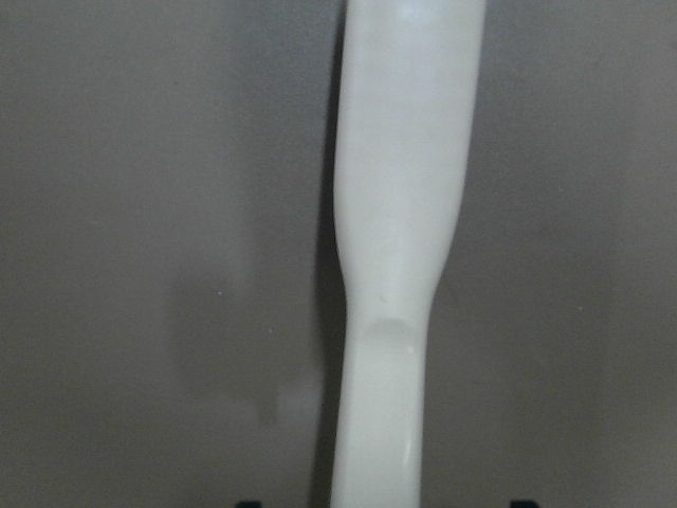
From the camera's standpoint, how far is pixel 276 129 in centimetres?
19.8

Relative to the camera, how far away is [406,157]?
14.6 cm

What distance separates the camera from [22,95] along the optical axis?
197 millimetres

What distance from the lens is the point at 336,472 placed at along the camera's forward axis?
6.05 inches

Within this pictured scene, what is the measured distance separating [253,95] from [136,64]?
4.8 centimetres

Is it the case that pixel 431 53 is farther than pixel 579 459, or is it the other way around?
pixel 579 459

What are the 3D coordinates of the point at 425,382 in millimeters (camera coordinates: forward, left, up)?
(204, -36, -54)

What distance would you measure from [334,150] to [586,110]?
4.06 inches

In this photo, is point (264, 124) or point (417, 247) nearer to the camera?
point (417, 247)

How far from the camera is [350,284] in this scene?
15.6cm

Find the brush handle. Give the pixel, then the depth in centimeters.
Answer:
(402, 212), 14.8 centimeters

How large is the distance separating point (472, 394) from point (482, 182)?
88 millimetres

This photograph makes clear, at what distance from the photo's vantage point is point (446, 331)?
20.3cm

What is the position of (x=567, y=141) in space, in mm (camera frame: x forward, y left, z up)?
(198, -92, 45)

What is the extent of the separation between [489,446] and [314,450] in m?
0.073

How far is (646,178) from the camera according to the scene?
0.199 metres

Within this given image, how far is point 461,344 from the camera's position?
203 millimetres
